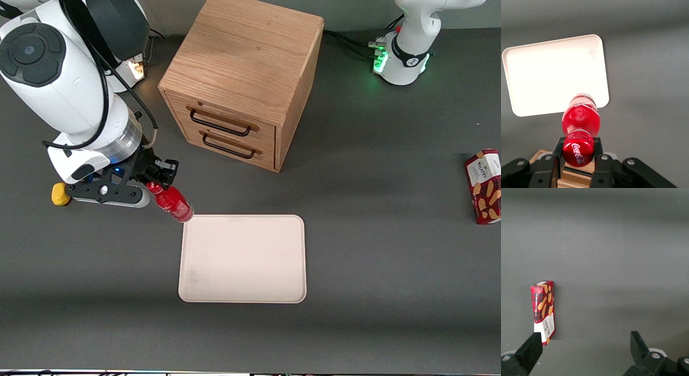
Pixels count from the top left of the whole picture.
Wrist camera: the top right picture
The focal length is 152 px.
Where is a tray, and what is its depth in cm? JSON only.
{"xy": [550, 72], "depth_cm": 56.4}
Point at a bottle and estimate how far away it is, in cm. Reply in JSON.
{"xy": [580, 117], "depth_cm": 17.6}
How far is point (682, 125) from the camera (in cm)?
56.4
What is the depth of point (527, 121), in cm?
59.4
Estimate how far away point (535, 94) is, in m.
0.58
